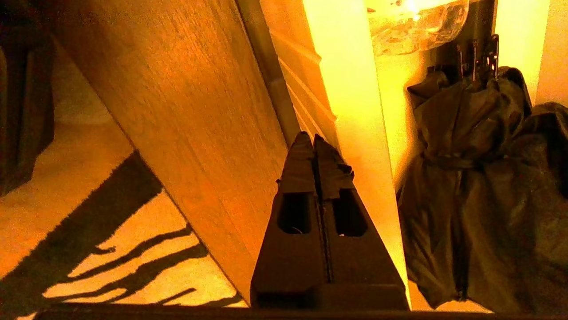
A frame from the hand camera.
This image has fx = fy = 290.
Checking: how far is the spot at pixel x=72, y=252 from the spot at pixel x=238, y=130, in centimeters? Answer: Approx. 41.8 centimeters.
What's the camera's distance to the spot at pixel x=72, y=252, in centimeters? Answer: Approx. 57.3 centimeters.
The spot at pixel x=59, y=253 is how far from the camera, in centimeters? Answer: Approx. 56.8 centimeters.
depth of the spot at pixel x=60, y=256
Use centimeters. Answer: Approx. 57.0 centimeters.
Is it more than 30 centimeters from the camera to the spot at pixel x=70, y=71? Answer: Yes.
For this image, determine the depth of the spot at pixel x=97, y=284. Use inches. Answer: Approx. 24.2 inches.
